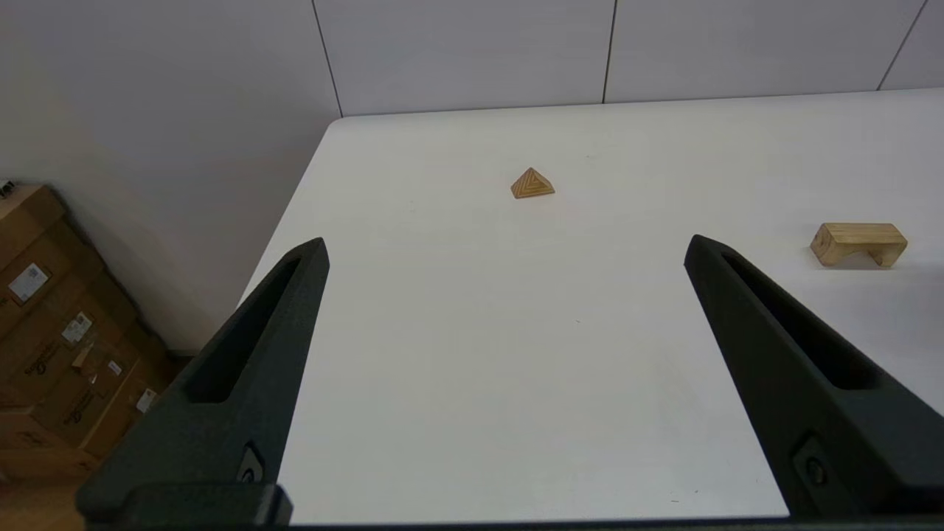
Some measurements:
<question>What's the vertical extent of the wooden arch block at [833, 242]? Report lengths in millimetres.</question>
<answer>34</answer>
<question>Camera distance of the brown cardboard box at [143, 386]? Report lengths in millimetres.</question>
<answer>1161</answer>
